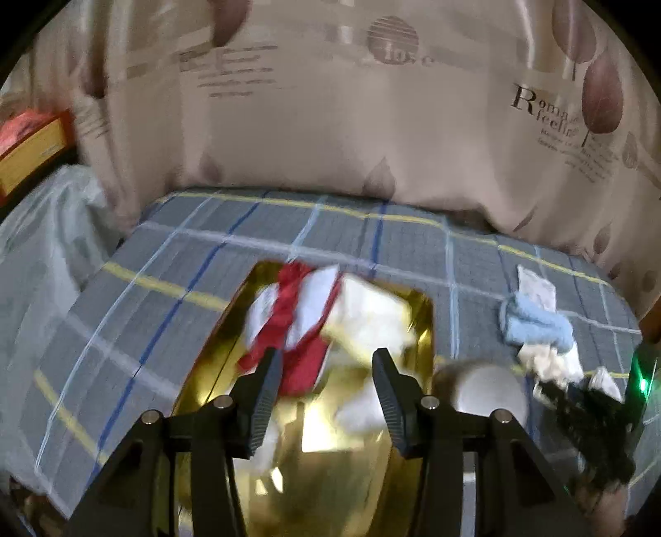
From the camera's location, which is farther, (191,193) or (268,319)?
(191,193)

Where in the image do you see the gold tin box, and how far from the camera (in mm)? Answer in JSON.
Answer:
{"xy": [422, 314], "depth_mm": 224}

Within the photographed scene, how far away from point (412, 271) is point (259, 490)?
0.29 metres

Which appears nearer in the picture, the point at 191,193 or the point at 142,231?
the point at 142,231

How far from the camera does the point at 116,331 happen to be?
0.749 ft

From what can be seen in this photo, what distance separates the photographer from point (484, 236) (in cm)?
36.2

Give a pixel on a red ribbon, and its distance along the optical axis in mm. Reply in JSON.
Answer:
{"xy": [285, 318], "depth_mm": 196}

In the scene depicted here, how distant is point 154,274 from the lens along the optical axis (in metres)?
0.29

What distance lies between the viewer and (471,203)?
347 mm

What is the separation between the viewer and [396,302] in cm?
22.1

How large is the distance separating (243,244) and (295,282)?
15.2 centimetres

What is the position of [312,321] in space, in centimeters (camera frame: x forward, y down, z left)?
(18.7, 2.7, 1.0)

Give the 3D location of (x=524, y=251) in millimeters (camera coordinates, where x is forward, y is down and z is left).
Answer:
(347, -60, -353)

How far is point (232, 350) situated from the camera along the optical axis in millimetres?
216

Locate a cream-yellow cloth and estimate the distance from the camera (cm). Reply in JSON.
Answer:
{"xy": [372, 318], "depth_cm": 19.7}

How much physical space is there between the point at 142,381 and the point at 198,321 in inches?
3.69

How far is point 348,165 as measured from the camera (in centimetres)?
35.4

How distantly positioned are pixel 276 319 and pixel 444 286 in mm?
216

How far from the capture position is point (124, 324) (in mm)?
237

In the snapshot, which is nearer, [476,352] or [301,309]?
[301,309]
